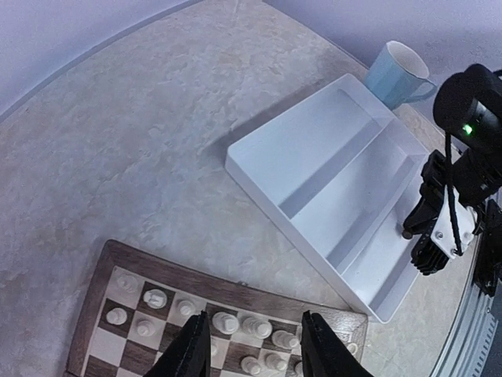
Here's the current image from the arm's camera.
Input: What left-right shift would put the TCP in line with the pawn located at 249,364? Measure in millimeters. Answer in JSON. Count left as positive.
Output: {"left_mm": 3}
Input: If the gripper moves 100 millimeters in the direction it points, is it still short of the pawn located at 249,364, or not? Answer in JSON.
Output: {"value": false}
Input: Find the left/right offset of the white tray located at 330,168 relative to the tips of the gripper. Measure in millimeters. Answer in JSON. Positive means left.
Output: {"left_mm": -105}
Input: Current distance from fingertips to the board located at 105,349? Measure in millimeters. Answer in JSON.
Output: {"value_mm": 198}
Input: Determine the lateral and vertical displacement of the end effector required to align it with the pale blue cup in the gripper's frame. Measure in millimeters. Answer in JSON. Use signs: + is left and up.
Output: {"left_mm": -214, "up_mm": 81}
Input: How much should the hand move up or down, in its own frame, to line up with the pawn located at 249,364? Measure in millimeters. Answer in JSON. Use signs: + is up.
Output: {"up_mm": -152}
